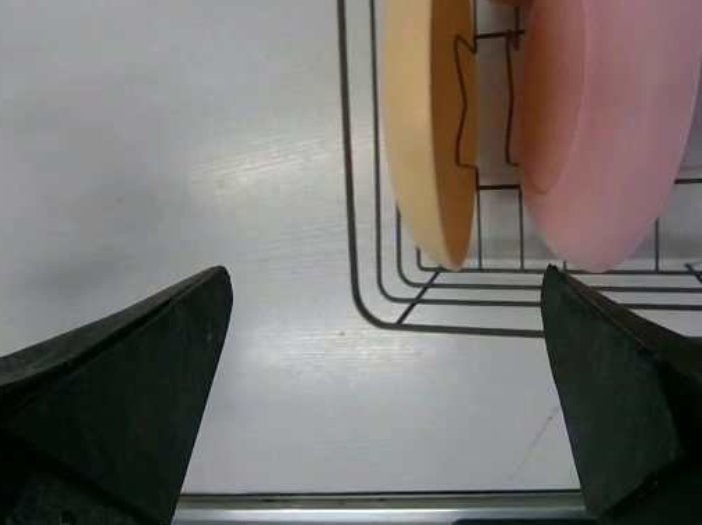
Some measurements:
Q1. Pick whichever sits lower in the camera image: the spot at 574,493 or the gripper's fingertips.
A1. The spot at 574,493.

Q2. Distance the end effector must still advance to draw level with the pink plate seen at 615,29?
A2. Approximately 125mm.

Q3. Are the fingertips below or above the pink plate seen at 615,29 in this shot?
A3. Below.

